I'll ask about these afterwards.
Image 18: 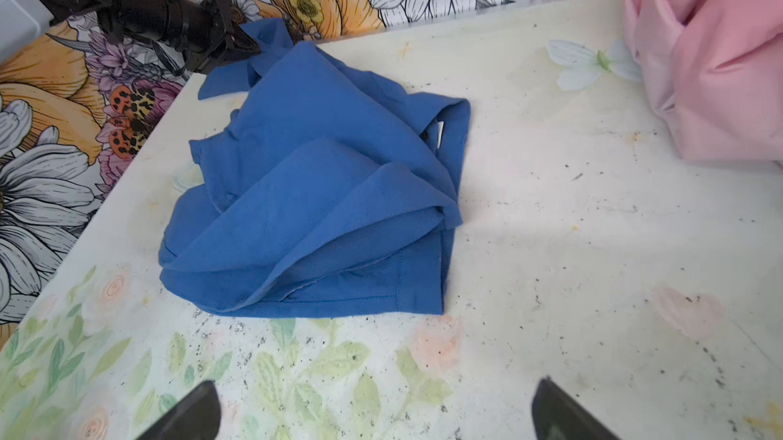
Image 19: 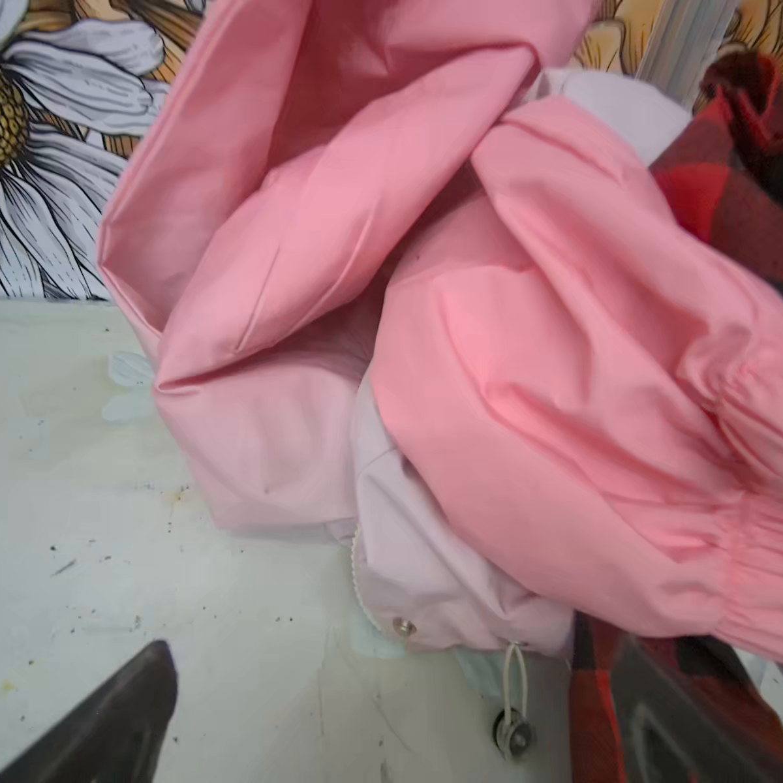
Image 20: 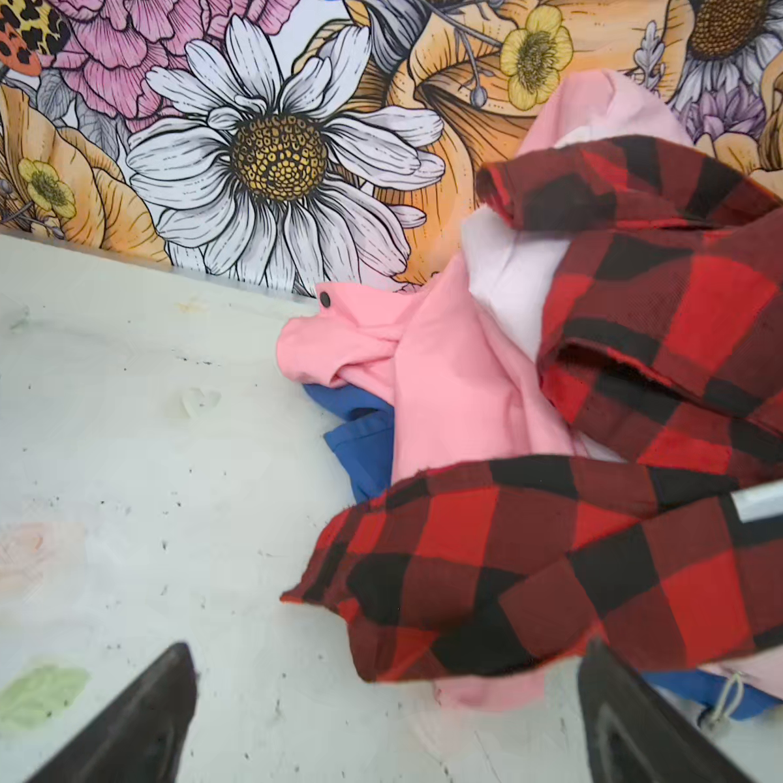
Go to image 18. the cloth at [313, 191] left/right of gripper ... Left.
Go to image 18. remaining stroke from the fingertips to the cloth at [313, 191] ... 21 cm.
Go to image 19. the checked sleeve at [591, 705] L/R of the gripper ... Right.
